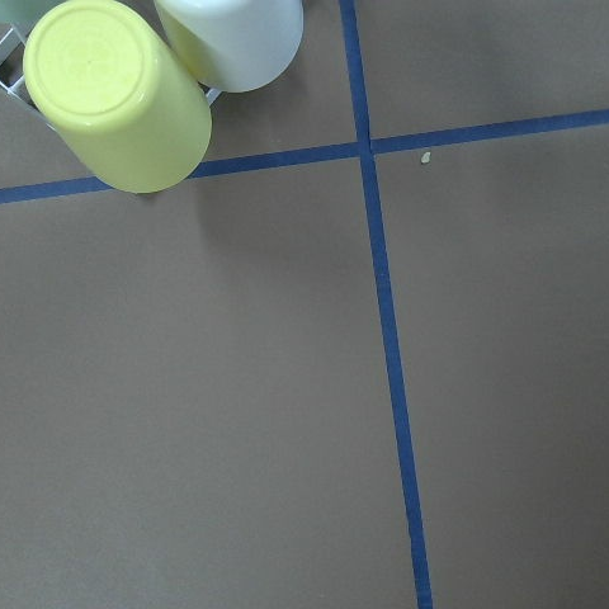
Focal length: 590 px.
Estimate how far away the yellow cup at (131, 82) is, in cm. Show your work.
Physical span ~ 5.9 cm
Edge pixels: (62, 138), (170, 52)
Span in the image = sqrt((170 - 62)**2 + (138 - 52)**2) = 138 px
Distance from the camera = focal length * physical span / span in the image = 590 * 5.9 / 138 = 25.2 cm
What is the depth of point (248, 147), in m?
0.394
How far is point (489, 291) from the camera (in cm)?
39.3
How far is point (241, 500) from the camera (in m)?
0.392
